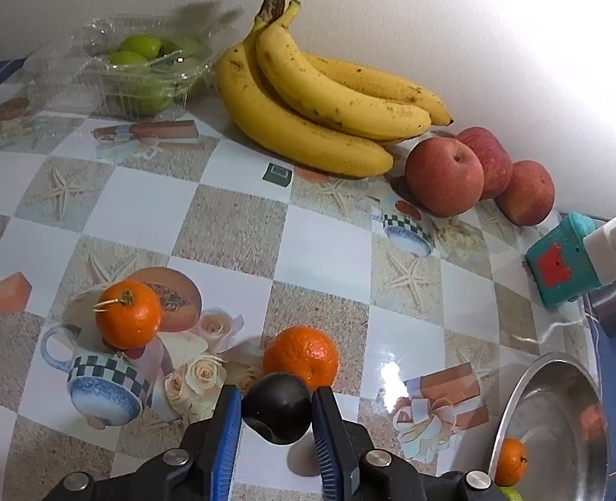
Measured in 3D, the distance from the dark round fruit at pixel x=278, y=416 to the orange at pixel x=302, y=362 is 4.6cm.
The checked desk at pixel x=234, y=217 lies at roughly 22.6cm from the camera.
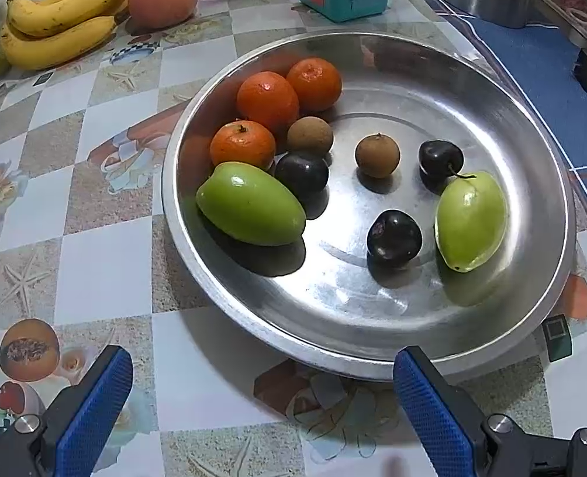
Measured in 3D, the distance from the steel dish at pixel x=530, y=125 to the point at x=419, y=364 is 18.7cm.
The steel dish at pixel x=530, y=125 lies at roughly 19.0cm from the camera.
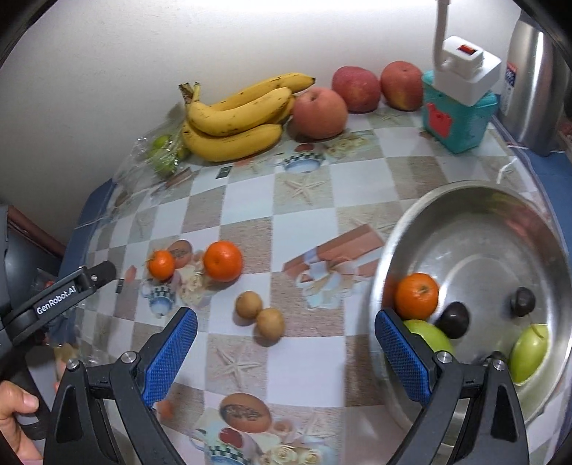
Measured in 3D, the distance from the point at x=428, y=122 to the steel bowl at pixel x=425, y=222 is 16.4cm.
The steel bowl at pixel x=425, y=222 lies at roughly 16.7cm from the camera.
